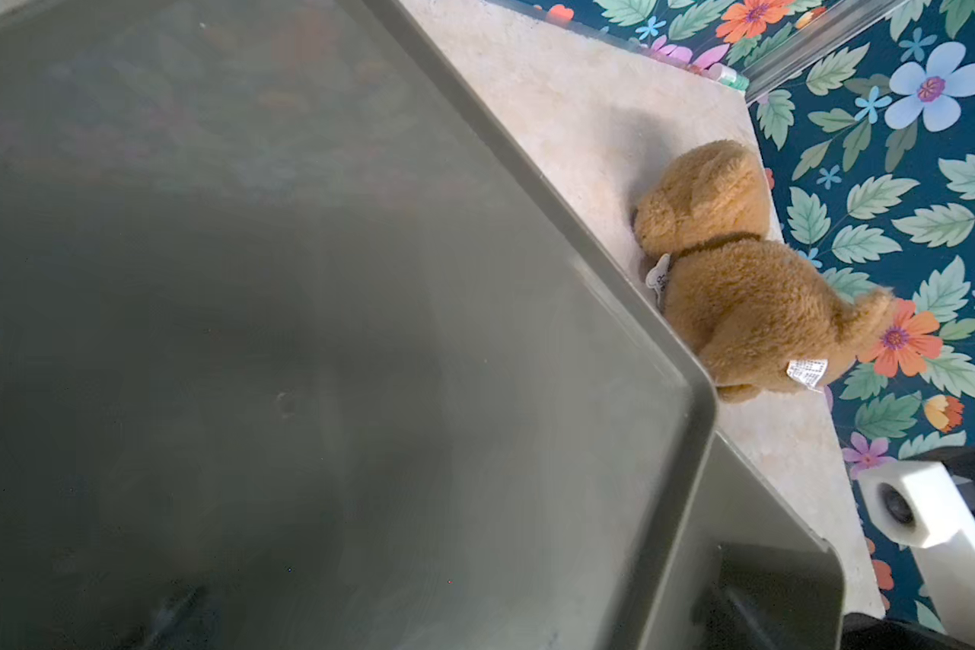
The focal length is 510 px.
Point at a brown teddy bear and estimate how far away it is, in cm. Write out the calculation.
Pixel: (751, 305)
Edges: (655, 188), (837, 378)
Size in pixels = sqrt((837 - 655)^2 + (378 - 188)^2) = 263 px
Actual size ≈ 21.7 cm
Depth = focal length * actual size / size in pixels = 510 * 21.7 / 263 = 42.1 cm
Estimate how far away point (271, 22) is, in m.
0.133
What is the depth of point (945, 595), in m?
0.232
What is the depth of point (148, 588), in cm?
9.2
